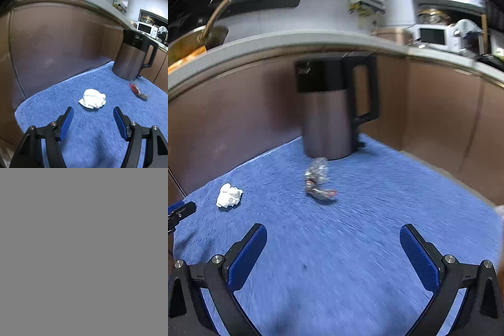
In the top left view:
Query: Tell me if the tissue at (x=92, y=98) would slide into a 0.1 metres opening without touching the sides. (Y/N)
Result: Y.
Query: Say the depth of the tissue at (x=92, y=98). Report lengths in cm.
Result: 21 centimetres.
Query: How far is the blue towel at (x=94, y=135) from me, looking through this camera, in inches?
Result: 6 inches.
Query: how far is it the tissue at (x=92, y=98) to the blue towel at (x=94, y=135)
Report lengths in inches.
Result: 4 inches.
